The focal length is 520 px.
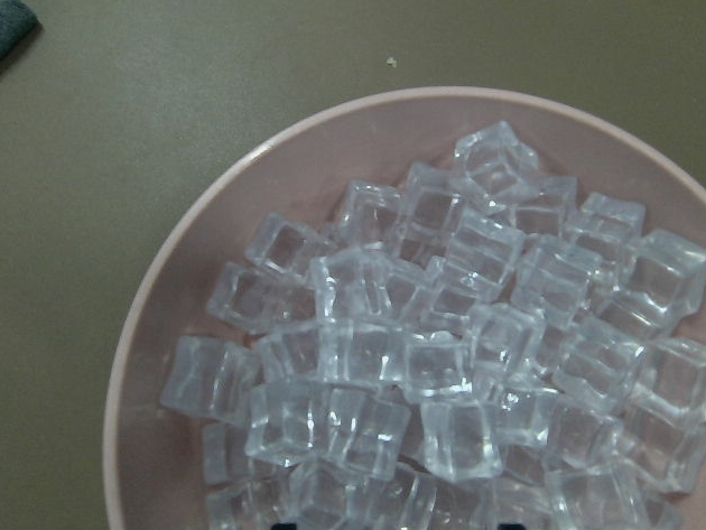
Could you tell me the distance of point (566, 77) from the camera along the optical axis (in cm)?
28.3

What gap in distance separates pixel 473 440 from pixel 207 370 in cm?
9.3

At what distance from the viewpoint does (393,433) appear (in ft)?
0.573

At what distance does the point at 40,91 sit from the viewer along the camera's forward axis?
272 millimetres

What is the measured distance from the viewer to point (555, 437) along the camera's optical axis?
181 millimetres

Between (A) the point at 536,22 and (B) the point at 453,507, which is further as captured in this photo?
(A) the point at 536,22

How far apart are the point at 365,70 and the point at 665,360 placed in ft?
0.656

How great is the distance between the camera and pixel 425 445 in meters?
0.176

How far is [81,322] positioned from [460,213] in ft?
0.593

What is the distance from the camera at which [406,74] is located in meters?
0.281

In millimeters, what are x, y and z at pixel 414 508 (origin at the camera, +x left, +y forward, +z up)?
(-21, 176, -83)

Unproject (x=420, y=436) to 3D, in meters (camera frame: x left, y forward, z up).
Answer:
(-0.023, 0.176, -0.058)

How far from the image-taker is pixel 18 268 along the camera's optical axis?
24.9 cm

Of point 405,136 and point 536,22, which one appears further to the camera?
point 536,22

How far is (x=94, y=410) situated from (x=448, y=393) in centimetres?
16.1

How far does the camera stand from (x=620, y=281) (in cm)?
18.0

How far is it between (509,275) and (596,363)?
0.141 ft

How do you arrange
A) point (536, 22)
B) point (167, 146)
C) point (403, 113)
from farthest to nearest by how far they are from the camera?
point (536, 22) > point (167, 146) > point (403, 113)

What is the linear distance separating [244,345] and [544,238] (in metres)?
0.114

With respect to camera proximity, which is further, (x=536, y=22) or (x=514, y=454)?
(x=536, y=22)

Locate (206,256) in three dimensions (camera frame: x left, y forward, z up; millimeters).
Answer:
(48, 168, 3)

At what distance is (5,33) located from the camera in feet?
0.886

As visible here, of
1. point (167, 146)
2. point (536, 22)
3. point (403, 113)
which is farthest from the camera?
point (536, 22)
